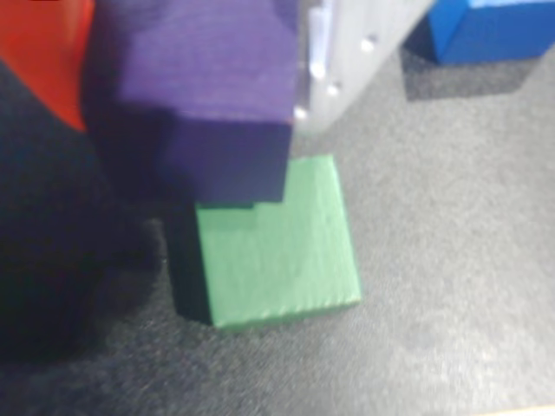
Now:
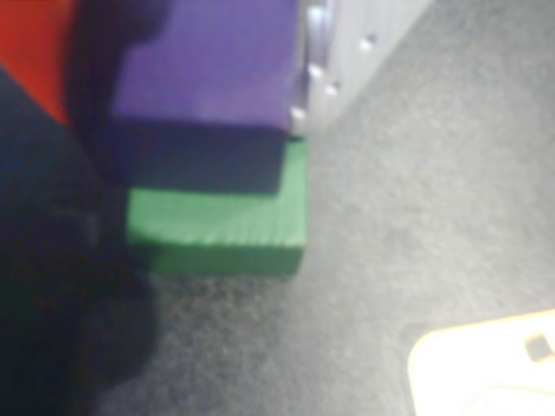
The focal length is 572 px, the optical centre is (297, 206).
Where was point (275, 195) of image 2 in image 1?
moved
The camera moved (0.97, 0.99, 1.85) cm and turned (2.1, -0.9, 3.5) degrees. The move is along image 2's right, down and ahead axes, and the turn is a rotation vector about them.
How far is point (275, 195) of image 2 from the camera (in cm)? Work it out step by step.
Match in image 1: it moved, so can't triangulate
Estimated depth ≈ 5.1 cm
